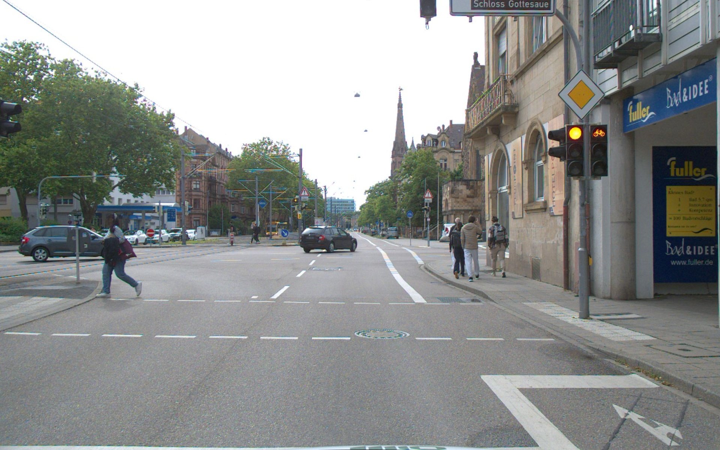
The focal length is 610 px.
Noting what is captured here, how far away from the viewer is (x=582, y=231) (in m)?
12.9

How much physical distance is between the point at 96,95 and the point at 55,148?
7280 millimetres

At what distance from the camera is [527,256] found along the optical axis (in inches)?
666

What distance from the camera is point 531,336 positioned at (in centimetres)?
842

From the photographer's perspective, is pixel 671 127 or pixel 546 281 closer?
pixel 671 127

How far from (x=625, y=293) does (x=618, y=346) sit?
16.5 feet

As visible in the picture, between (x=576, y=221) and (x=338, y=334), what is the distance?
7106 millimetres

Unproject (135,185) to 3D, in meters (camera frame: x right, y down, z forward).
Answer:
(-29.12, -4.40, 76.53)

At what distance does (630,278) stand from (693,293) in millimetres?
1705

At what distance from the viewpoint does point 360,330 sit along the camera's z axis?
8661 mm

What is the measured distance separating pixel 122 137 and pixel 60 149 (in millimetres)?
12124

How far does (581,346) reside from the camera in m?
7.59

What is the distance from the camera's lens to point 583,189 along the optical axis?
42.3ft

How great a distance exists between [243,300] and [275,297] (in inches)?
36.2

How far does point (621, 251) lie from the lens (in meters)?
12.2

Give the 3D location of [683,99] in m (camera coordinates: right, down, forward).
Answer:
(5.26, -1.92, 10.05)

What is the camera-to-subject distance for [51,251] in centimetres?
2491

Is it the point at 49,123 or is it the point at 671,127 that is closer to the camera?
the point at 671,127

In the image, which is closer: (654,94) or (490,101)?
(654,94)

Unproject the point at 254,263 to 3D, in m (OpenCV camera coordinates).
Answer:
(-4.54, 1.64, 24.54)

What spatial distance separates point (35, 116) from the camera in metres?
67.0

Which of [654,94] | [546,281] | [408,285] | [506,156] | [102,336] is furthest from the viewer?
[506,156]

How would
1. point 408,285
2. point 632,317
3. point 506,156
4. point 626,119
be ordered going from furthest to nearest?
1. point 506,156
2. point 408,285
3. point 626,119
4. point 632,317
